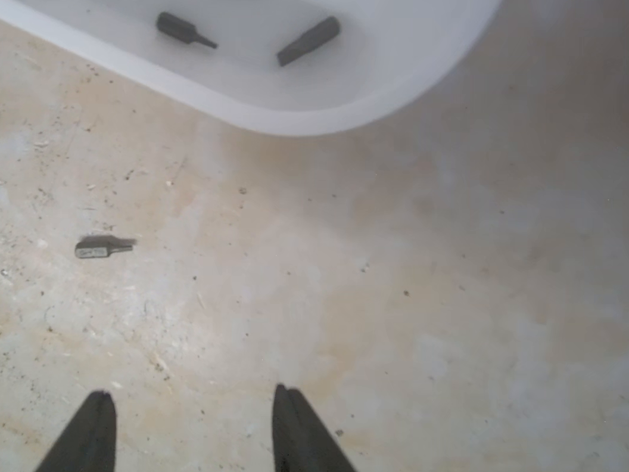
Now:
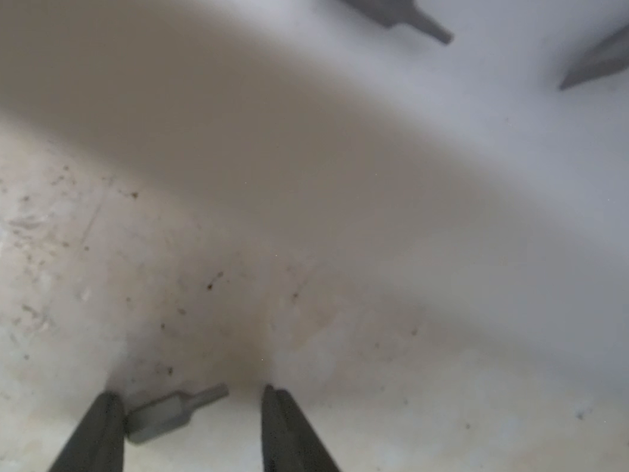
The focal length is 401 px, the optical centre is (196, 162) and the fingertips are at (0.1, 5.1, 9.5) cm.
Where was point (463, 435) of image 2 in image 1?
[287, 280]
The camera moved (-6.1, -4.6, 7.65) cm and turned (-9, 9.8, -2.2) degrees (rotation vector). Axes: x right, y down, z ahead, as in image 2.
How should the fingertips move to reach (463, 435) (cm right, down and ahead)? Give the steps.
Same point in image 1: (287, 280)
Lens distortion: small
Without the rotation = (287, 280) rotated by (9, -9.8, 2.2) degrees = (212, 214)
Shift in x = 212 - 463 = -251 px
Pixels from centre = 212 - 196 = 16 px
Depth = (focal length * move right - pixels from centre * move ahead) / shift = (401 * (-6.1) - 16 * 7.65) / (-251) = (-2446.1 - 122.4) / (-251) = -2568.5 / (-251) = 10.2 cm
Right of the camera ≈ 6.8 cm
Down from the camera ≈ 6.5 cm
From the fingertips = (right, down, depth) - fingertips = (6.8, 6.5, 10.2) - (0.1, 5.1, 9.5) = (6.7, 1.4, 0.7) cm
Is that point where the fingertips would close? no
